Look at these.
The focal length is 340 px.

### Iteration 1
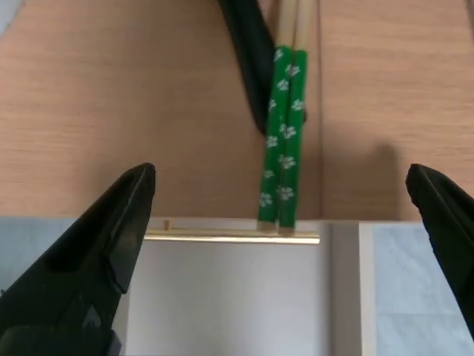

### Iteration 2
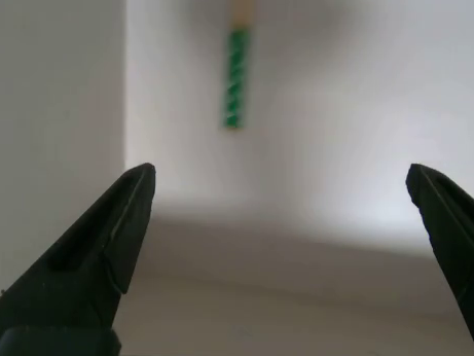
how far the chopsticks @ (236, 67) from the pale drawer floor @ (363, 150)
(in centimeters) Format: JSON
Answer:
{"answer_cm": 12.1}
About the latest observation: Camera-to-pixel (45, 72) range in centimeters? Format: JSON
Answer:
{"answer_cm": 20.4}
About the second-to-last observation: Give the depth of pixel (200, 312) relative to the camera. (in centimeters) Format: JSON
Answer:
{"answer_cm": 53.9}
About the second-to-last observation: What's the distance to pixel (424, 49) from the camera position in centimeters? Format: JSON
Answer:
{"answer_cm": 17.1}
